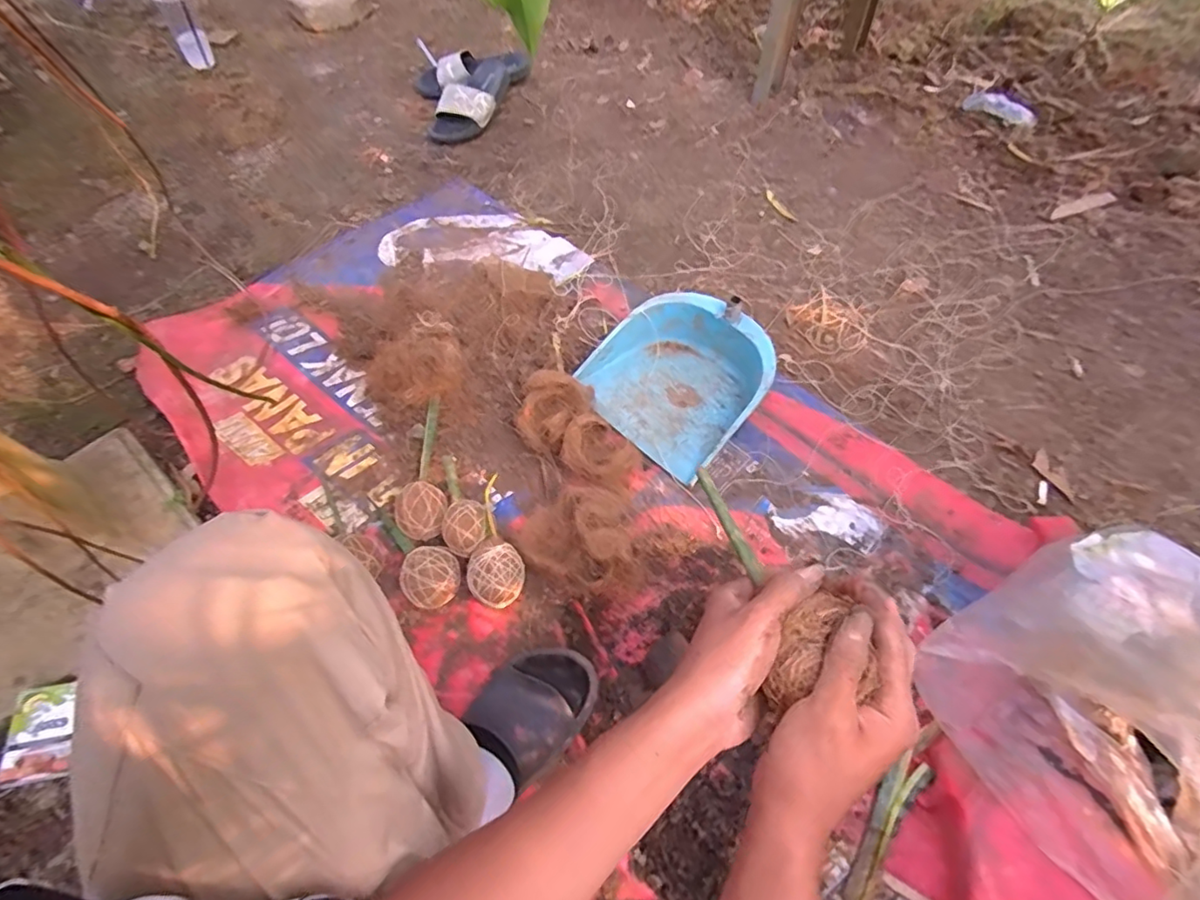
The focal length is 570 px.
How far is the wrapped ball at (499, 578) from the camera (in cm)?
69.2
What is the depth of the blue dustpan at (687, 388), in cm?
84.5
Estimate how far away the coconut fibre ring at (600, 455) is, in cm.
76.3
